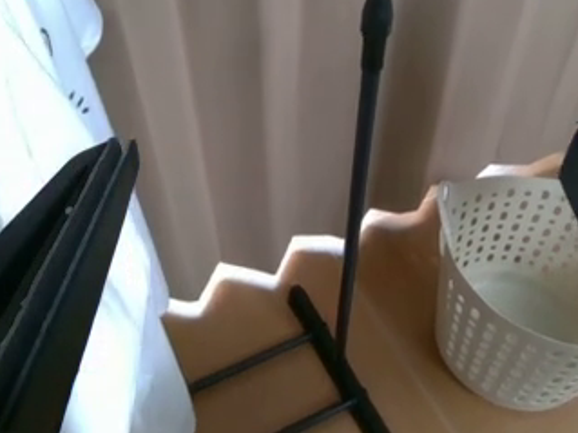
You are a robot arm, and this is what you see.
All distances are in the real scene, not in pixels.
What is the Euclidean distance between pixel (287, 363) and pixel (390, 129)? Reply in plain English.
=> Approximately 0.53 m.
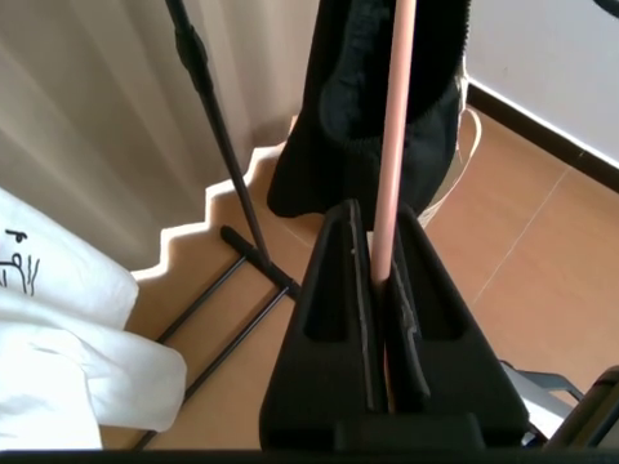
What is the Euclidean distance between pixel (561, 174) and pixel (493, 141)? Reply in plain English.
=> Approximately 0.26 m.
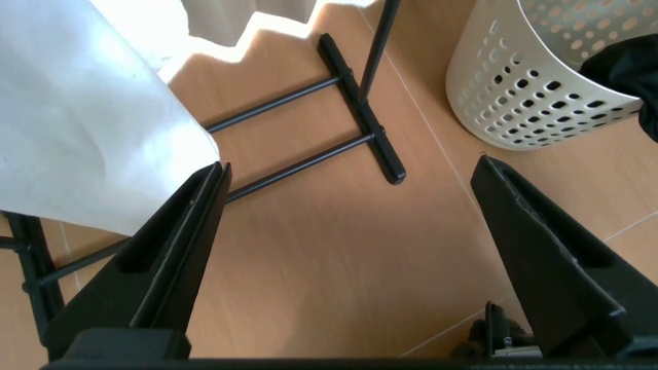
What is the Euclidean distance between pixel (275, 155) and pixel (60, 115)? Reply in plain English.
=> Approximately 0.56 m.
